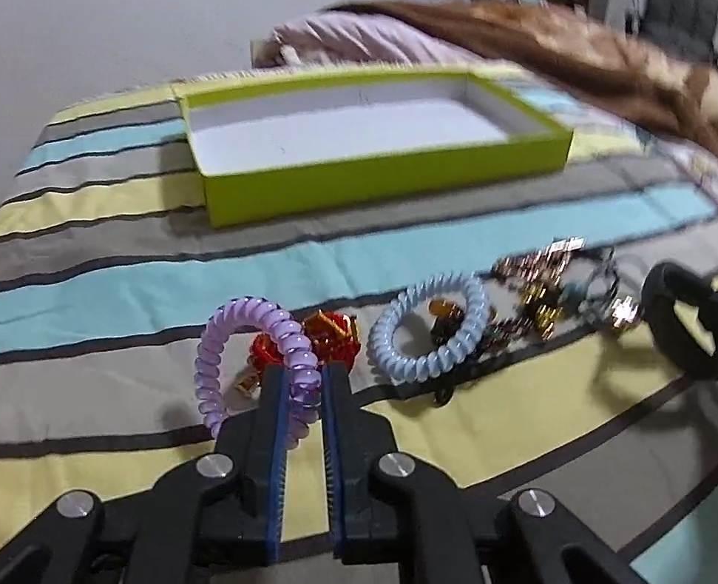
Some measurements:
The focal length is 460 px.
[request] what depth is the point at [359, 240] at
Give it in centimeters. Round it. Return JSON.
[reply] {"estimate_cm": 25}
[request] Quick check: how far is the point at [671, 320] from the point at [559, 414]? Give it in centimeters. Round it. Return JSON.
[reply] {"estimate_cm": 6}
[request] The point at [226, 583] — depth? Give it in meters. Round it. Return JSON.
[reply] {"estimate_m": 0.12}
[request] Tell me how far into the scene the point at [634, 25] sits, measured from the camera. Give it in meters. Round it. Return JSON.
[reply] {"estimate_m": 1.82}
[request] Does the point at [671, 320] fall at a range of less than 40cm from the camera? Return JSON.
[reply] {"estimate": true}
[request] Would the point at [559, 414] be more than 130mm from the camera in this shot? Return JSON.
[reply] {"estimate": true}
